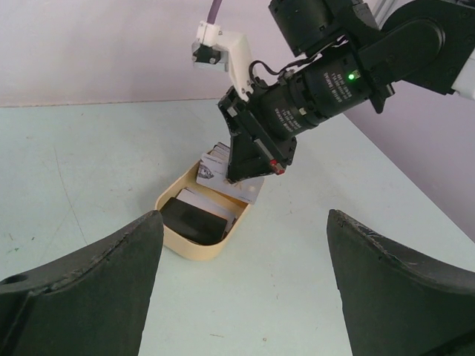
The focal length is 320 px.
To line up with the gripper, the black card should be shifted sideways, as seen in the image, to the right.
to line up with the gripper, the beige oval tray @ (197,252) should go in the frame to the right.
